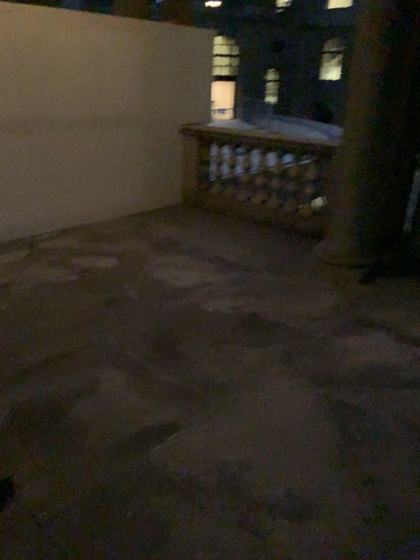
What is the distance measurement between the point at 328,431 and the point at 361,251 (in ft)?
7.36

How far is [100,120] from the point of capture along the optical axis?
4.92m

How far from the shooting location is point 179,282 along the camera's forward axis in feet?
12.5

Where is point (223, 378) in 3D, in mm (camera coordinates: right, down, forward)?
(79, 592, 2625)

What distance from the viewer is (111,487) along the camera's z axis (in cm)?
188

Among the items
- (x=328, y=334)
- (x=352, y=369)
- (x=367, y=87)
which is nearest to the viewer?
(x=352, y=369)

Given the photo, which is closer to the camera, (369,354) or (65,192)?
(369,354)

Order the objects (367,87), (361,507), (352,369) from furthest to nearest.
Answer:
(367,87) > (352,369) > (361,507)

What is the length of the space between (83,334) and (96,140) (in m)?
2.70

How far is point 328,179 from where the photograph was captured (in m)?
3.93

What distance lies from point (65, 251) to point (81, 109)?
4.96 ft

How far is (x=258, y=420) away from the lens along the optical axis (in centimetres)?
231

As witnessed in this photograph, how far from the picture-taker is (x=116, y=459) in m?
2.03

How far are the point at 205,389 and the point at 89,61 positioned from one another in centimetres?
371

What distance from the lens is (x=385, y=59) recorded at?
11.3ft

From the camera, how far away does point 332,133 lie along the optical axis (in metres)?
3.81

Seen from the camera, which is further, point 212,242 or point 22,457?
point 212,242

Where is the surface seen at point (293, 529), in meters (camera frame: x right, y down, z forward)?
(0.32, 0.96, 1.75)

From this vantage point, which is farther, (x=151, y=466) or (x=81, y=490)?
(x=151, y=466)

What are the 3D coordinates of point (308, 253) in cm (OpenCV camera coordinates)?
(95, -19, 442)

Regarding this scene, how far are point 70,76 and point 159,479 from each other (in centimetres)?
405

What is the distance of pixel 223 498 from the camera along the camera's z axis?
72.6 inches

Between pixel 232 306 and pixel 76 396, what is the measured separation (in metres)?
1.40
